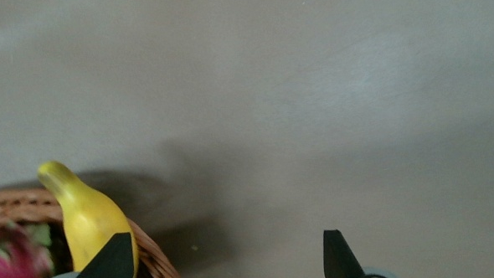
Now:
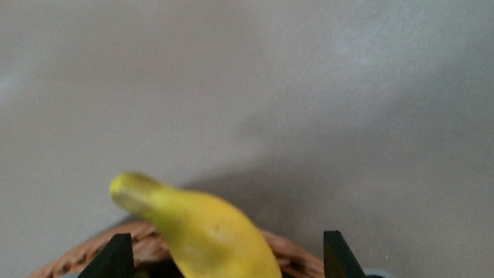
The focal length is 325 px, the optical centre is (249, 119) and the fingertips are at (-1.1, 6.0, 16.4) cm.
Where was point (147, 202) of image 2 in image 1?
[60, 187]
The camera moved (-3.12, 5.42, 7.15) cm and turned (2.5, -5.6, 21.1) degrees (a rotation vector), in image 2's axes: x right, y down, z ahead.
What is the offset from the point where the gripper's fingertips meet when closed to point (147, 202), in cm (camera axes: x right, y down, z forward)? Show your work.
Same point in image 1: (60, 187)
Lens distortion: small
With the camera's turn undone = (60, 187) rotated by (-2.5, 5.6, -21.1) degrees = (135, 254)
Disparity in y = 254 - 202 = 52 px
Pixels from centre = 254 - 119 = 135 px
Depth = (focal length * move down - pixels from centre * move ahead) / disparity = (325 * 5.42 - 135 * 7.15) / 52 = (1761.5 - 965.25) / 52 = 796.25 / 52 = 15.3 cm
Right of the camera = (x - centre x) * depth / focal length = (147 - 249) * 15.3 / 325 = -4.8 cm
Down from the camera = (y - centre y) * depth / focal length = (202 - 119) * 15.3 / 325 = 3.9 cm
From the fingertips = (right, down, depth) - fingertips = (-4.8, 3.9, 15.3) - (-1.1, 6.0, 16.4) = (-3.7, -2.1, -1.1) cm
Between the fingers? no
